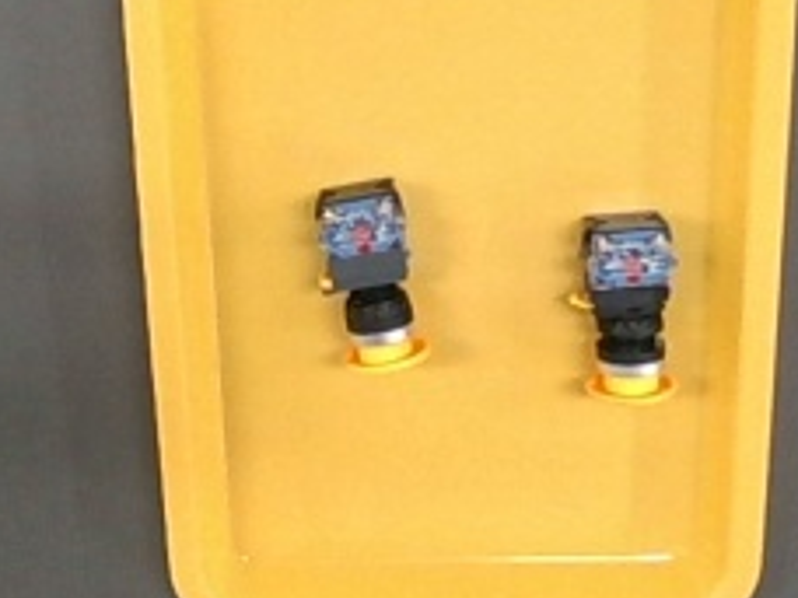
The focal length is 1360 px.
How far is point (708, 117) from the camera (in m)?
0.570
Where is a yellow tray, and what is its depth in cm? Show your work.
Position in the image: (537, 57)
Opposite edges: (144, 266), (778, 258)
Size in pixels = √((778 - 144)² + (266 - 258)²) = 634 px
True size ≈ 26.6 cm
Depth = focal length · true size / size in pixels = 1360 · 26.6 / 634 = 57.1 cm
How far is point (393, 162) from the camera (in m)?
0.585
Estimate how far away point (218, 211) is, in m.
0.595
